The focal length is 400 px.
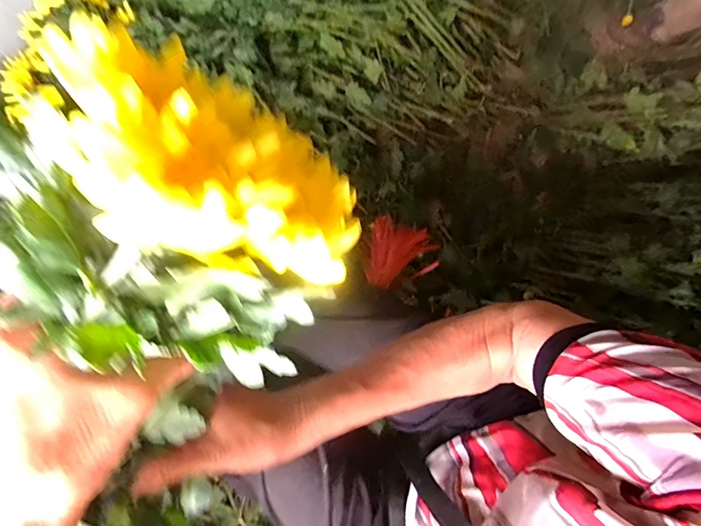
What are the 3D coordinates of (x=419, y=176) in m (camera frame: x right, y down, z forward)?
(0.156, -0.197, 0.911)

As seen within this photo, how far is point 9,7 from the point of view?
88.3 cm

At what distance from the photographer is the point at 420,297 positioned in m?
0.824

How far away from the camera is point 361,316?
0.461m

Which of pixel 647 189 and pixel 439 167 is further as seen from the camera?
pixel 439 167

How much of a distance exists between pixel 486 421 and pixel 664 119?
2.277 feet

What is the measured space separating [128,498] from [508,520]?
0.819 feet

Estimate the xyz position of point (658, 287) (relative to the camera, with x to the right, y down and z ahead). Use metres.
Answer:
(0.527, 0.042, 0.686)

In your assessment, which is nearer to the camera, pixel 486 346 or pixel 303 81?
pixel 486 346

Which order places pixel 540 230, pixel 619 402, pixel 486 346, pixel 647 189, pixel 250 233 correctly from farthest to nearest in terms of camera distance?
pixel 540 230, pixel 647 189, pixel 486 346, pixel 619 402, pixel 250 233

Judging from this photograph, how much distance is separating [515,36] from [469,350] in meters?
0.948

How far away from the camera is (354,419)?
313mm

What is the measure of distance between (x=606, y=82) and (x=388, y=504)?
0.968 metres

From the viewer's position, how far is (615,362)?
10.15 inches

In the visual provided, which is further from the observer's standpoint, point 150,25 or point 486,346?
point 150,25

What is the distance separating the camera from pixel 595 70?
0.919 meters

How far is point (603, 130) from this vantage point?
84.3 cm

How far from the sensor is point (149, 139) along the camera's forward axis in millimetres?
133

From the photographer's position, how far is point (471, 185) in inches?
35.85

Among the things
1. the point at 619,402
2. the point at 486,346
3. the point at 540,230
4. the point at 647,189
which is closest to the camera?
the point at 619,402

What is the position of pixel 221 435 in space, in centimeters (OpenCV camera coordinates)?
(-8.6, 11.5, 26.7)

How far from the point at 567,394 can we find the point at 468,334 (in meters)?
0.090

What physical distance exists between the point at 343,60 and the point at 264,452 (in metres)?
0.858
